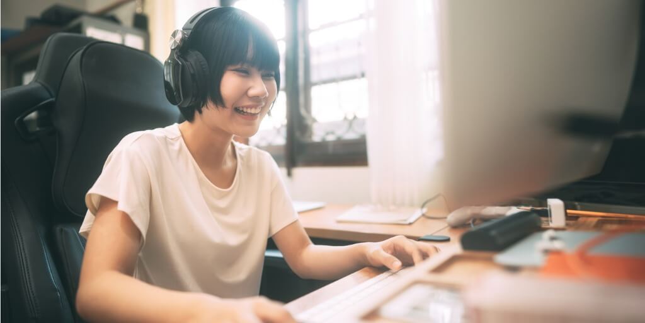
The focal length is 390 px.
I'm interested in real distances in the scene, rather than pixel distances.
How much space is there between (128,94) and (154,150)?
208 mm

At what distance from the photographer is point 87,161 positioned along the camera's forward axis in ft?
2.64

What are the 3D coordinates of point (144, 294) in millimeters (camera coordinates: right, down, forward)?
(-213, 160, 461)

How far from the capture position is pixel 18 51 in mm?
2984

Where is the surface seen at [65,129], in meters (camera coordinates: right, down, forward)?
(-0.53, -0.07, 0.79)

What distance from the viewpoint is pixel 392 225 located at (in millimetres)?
1086

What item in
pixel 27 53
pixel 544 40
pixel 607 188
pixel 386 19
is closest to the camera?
pixel 544 40

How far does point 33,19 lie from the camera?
262 cm

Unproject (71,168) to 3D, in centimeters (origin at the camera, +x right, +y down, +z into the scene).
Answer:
(-51, 1, 78)

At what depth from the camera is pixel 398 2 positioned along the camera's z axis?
1.46m

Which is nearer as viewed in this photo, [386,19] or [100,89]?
[100,89]

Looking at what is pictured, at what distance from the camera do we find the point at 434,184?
47.6 inches

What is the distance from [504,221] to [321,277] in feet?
1.70

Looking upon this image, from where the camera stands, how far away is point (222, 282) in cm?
82

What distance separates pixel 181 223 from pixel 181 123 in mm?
283

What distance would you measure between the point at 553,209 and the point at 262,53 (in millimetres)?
649

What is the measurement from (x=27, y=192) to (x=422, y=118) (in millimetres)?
1171

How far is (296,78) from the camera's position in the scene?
199 centimetres

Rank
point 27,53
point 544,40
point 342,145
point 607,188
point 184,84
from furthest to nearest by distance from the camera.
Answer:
1. point 27,53
2. point 342,145
3. point 184,84
4. point 607,188
5. point 544,40

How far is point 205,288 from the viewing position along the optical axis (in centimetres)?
80

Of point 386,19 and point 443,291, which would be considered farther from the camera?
point 386,19

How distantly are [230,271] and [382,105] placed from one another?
0.91 metres

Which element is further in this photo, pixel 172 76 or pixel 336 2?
pixel 336 2
